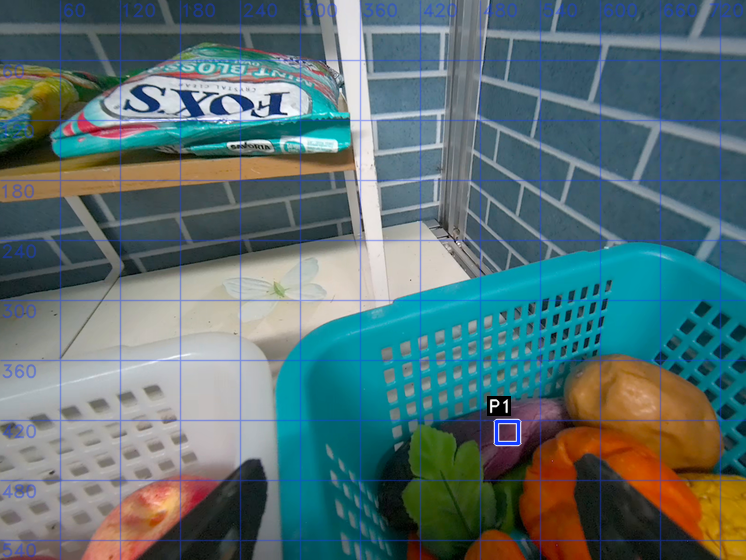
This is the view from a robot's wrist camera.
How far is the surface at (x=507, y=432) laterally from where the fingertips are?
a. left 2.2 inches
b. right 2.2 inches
b. right 2.2 inches
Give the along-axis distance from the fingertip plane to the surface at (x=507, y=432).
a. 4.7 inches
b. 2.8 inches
b. 2.8 inches
